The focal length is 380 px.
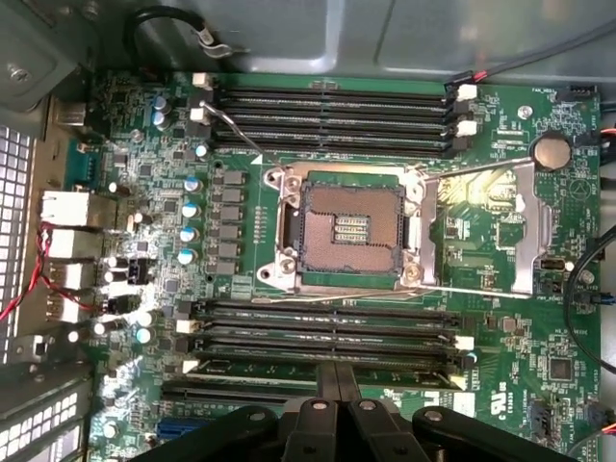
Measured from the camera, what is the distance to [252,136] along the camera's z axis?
0.223 m

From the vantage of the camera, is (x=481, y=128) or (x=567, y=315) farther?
(x=481, y=128)

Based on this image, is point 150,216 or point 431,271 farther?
point 150,216

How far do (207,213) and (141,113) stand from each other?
0.074m

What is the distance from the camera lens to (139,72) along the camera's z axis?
0.737 feet

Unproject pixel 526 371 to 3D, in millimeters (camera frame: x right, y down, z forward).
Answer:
(123, 76, 211)

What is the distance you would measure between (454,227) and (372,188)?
53mm

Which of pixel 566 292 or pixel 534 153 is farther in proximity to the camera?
pixel 534 153

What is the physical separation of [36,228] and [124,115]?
0.275ft

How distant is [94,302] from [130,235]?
1.73 inches

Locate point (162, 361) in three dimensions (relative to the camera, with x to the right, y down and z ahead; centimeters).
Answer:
(-8.4, 7.3, 21.7)

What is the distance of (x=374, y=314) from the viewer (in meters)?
0.212

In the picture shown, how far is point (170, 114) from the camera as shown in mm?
228

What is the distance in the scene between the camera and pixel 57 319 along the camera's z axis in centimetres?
20.3

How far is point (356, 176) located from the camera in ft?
0.727

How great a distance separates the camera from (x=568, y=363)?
0.210m

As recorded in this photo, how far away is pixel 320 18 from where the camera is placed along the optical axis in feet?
0.590

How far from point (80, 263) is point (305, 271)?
0.125m

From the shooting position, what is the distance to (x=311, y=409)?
0.106 m

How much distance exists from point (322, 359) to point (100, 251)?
0.144 metres

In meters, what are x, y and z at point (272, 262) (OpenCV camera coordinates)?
(-0.020, 0.015, 0.219)
